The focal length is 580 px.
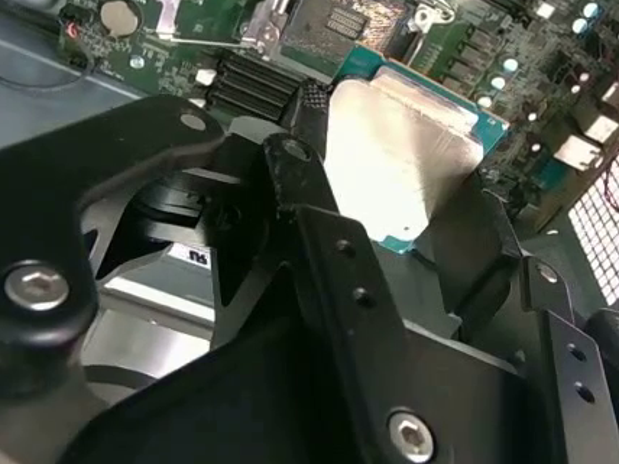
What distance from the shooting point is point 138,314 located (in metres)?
0.24

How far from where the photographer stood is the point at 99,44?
0.33 meters

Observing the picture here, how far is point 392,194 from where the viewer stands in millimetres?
145

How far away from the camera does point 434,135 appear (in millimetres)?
140

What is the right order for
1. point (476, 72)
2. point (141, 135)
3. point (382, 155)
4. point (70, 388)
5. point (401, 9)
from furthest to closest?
point (476, 72), point (401, 9), point (382, 155), point (141, 135), point (70, 388)

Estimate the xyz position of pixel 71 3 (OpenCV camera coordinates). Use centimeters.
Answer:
(-13.0, -12.5, 31.3)

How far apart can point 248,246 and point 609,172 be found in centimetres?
27.0

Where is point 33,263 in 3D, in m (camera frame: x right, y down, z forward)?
(-0.030, 0.003, 0.066)

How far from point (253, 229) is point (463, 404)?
0.153ft

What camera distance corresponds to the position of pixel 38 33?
340mm

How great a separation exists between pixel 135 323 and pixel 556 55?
328 millimetres

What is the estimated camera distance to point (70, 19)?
1.022 ft

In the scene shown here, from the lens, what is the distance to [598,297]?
284 mm

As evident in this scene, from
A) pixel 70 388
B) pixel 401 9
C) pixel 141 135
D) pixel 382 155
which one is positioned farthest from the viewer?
pixel 401 9

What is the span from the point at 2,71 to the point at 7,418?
0.988ft

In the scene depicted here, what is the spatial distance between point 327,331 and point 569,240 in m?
0.29

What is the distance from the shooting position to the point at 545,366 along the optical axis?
86 mm

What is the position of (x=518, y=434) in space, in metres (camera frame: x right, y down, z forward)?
(0.029, 0.028, 0.079)

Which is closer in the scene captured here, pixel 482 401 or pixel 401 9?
pixel 482 401

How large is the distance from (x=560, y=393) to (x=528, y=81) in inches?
10.90

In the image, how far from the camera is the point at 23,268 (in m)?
0.07

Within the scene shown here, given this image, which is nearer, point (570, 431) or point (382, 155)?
point (570, 431)
